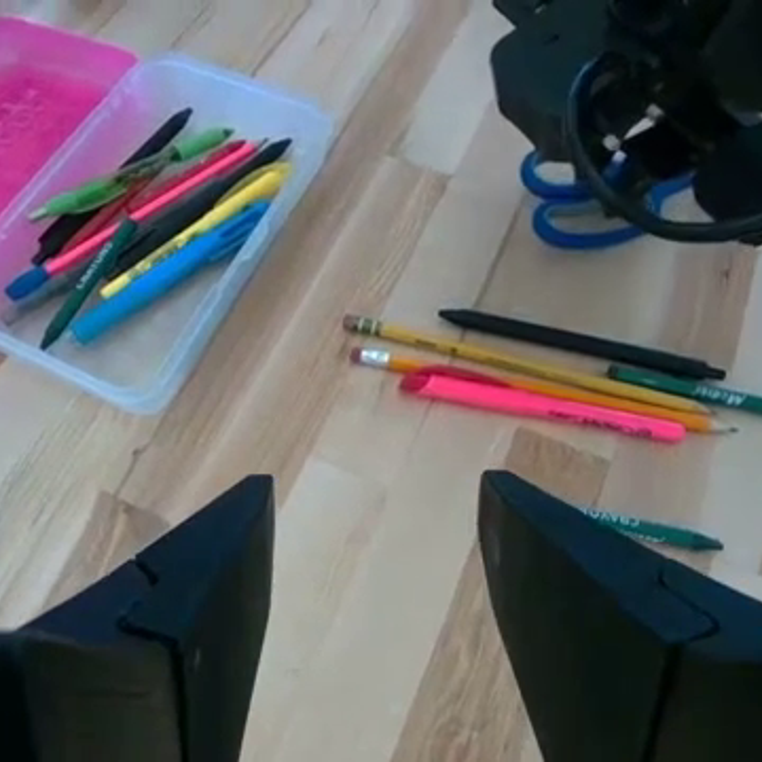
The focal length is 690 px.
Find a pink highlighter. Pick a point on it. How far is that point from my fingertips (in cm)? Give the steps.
Where the fingertips would meet: pixel (382, 508), depth ≈ 11.0 cm
Pink highlighter: pixel (437, 384), depth ≈ 34.4 cm
Ahead = object depth − fingertip depth = 34.4 − 11.0 = 23.4 cm
Right of the fingertips ≈ 4.9 cm
Down from the fingertips ≈ -2.1 cm
Distance = √(ahead² + right² + down²) = √(23.4² + 4.9² + (-2.1)²) = 24.0 cm
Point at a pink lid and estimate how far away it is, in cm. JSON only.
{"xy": [20, 81], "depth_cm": 47.4}
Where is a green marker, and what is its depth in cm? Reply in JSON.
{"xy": [705, 392], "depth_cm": 34.0}
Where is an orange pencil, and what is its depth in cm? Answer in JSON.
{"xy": [371, 358], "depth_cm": 35.9}
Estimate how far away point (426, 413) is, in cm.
34.7
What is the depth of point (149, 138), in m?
0.436
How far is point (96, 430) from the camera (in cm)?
35.1
